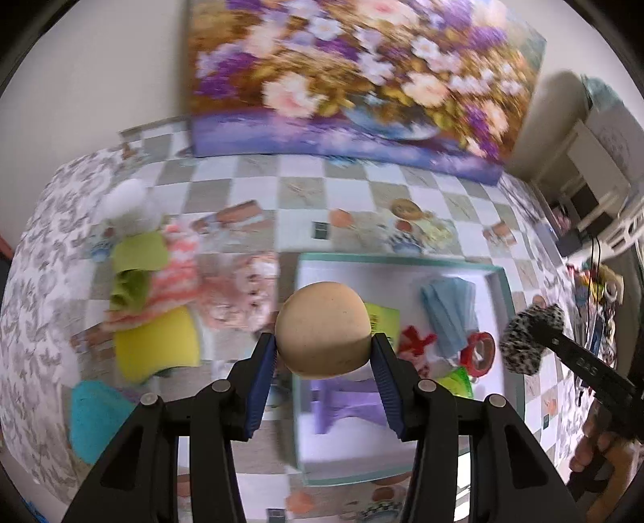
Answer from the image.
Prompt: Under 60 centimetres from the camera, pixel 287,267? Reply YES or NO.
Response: YES

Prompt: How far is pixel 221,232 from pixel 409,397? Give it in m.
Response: 0.280 metres

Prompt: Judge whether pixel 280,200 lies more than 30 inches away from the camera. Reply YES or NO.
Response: NO

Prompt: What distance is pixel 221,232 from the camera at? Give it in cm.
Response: 28.6 centimetres

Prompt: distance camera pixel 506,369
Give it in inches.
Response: 10.1 inches

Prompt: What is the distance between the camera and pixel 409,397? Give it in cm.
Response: 7.1 centimetres

